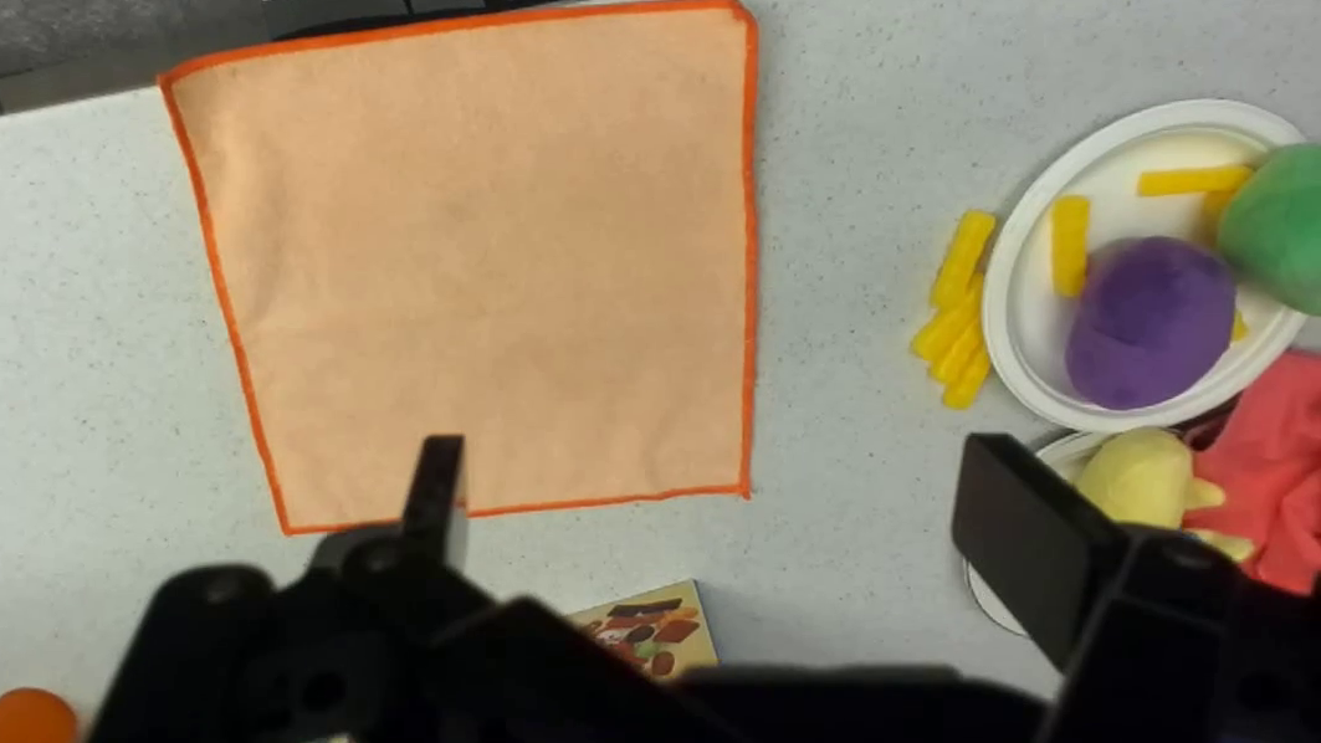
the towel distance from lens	475mm
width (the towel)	282mm
